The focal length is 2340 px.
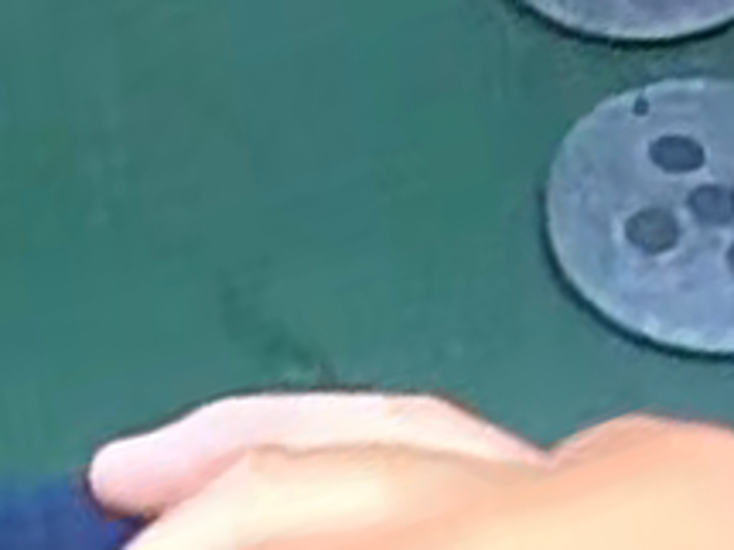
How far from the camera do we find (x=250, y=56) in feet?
1.525

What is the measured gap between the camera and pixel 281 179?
0.445 metres

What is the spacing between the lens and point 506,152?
441 millimetres

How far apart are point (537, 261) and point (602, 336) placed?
21 millimetres

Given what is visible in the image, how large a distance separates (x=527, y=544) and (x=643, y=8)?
0.256 m

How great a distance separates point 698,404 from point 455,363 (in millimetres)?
44

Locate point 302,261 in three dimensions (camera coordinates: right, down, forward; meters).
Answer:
(-0.012, -0.003, 0.434)

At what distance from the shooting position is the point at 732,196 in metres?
0.431

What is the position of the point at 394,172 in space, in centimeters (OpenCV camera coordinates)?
(0.5, -1.9, 44.2)

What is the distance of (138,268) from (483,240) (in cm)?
6.4

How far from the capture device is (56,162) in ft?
1.488

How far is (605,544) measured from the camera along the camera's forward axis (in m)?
0.219

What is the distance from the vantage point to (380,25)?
464 millimetres

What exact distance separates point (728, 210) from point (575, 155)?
3.1 cm

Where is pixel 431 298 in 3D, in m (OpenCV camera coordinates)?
(0.012, 0.004, 0.424)

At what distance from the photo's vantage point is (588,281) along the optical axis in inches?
16.62

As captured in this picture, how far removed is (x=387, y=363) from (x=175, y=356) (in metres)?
0.038

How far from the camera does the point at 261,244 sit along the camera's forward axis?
17.21 inches
